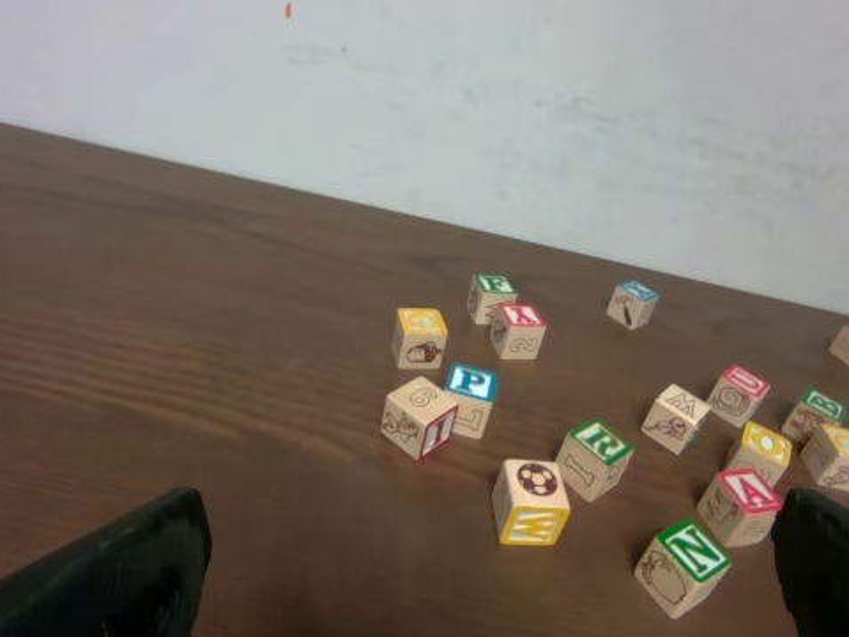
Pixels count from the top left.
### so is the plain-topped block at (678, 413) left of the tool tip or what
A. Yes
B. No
B. No

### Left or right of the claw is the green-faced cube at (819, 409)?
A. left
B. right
B. right

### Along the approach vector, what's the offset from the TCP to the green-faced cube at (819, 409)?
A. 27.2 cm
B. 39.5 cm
A. 27.2 cm

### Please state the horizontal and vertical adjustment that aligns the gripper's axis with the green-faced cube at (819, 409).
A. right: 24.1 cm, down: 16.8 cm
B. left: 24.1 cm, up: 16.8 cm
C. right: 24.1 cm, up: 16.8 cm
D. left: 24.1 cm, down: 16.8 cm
A. right: 24.1 cm, down: 16.8 cm

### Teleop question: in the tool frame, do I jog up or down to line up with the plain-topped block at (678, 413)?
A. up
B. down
B. down

